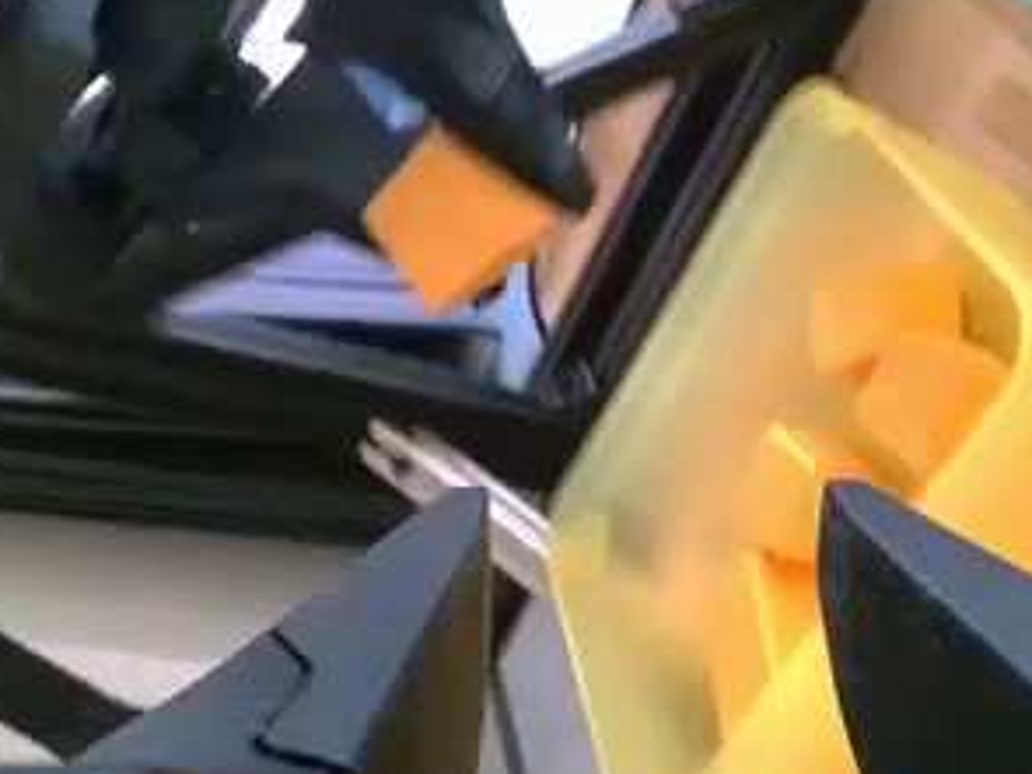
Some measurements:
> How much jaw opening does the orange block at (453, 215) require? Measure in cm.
3.2 cm
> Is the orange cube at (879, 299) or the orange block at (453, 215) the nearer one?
the orange block
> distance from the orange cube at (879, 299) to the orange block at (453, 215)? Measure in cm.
14.0 cm
